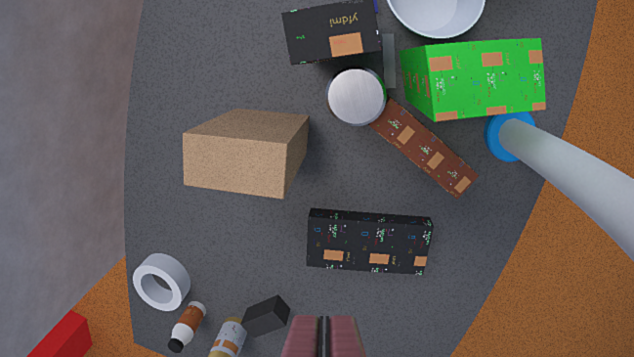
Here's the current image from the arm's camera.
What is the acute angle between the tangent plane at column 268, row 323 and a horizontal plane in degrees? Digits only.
0
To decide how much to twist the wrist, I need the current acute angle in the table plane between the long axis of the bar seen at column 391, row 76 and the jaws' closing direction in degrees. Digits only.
86
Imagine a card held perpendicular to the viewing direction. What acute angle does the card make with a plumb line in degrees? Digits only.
70
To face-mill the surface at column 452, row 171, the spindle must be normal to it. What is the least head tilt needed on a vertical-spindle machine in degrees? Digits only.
0
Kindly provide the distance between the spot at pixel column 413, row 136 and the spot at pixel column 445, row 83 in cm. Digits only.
14.7
